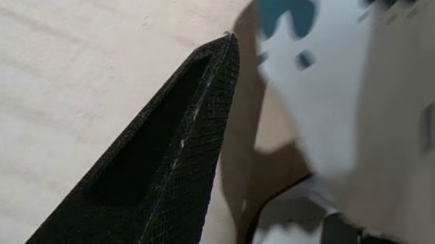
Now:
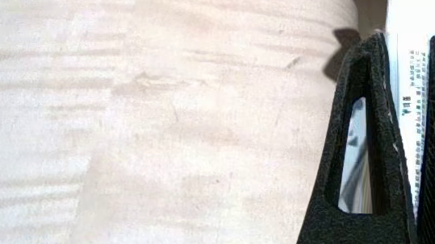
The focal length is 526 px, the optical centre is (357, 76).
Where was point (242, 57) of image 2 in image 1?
out of view
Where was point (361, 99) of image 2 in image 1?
on the gripper
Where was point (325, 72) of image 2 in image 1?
out of view
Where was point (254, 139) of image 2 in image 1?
out of view
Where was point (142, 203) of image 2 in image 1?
out of view
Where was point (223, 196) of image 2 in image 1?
out of view
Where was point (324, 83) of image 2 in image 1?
out of view
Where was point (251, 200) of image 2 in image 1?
out of view
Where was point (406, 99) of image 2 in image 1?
moved
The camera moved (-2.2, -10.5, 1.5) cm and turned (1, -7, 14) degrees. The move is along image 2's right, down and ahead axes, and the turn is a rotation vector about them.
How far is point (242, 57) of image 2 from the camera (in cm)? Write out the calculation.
In image 1: out of view, so can't triangulate
Depth by eye ≈ 28.1 cm
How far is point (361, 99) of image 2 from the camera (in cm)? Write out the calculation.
In image 1: it moves with the camera, so can't triangulate
Depth by eye ≈ 11.0 cm
